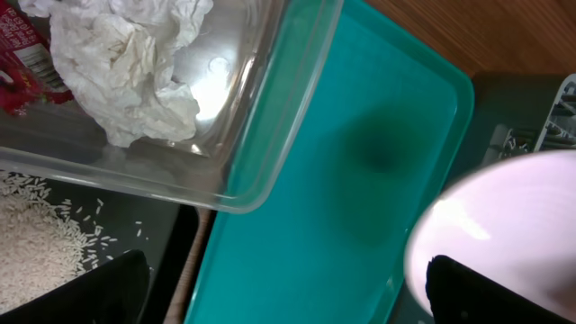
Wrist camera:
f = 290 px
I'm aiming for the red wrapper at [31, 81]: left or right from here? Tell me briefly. Left.
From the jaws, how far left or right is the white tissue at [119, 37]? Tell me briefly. Maybe 4.0 inches to the left.
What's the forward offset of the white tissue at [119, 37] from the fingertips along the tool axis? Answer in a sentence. The white tissue at [119, 37] is 4.7 inches ahead.
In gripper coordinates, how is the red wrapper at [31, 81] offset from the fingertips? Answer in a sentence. Move 6.1 inches to the left, 1.5 inches up and 4.3 inches forward.
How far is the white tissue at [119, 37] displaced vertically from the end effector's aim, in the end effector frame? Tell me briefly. A correction of 2.5 inches up.
